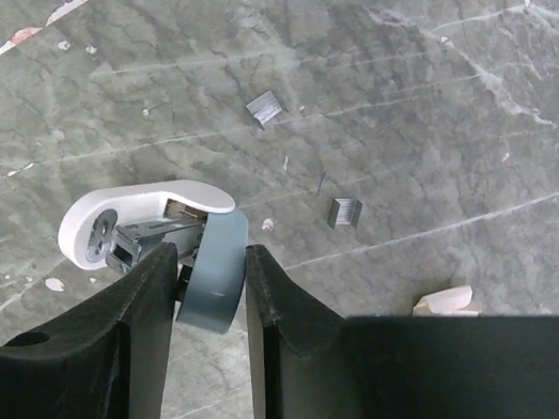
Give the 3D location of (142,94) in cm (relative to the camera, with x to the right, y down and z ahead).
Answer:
(-5.0, -4.2, 16.5)

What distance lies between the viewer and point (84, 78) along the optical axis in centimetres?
15.4

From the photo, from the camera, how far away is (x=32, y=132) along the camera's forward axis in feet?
0.510

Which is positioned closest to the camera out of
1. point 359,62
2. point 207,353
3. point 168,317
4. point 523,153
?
point 168,317

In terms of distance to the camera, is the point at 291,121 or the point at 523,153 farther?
the point at 523,153

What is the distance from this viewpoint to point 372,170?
0.726ft

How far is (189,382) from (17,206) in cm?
12.7

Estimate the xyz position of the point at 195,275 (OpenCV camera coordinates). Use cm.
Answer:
(-2.4, 1.9, 13.2)

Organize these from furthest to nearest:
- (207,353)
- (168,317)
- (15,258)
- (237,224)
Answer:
(207,353)
(15,258)
(237,224)
(168,317)

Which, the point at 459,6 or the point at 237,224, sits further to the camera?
the point at 459,6

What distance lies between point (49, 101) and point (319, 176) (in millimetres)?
116

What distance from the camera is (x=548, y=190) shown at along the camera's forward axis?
27.5cm

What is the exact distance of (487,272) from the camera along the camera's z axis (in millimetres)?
288

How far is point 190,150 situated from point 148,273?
0.265 feet

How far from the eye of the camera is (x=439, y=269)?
0.271m

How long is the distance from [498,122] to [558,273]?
134 mm

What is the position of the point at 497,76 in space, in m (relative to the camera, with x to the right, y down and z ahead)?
(0.101, -0.062, 0.225)

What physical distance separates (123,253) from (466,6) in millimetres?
173

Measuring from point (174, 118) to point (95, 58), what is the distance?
36 mm

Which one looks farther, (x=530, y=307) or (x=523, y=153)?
(x=530, y=307)

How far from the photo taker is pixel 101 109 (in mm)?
161

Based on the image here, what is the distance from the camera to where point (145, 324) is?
9.1cm

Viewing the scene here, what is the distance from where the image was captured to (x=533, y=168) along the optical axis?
0.262 metres
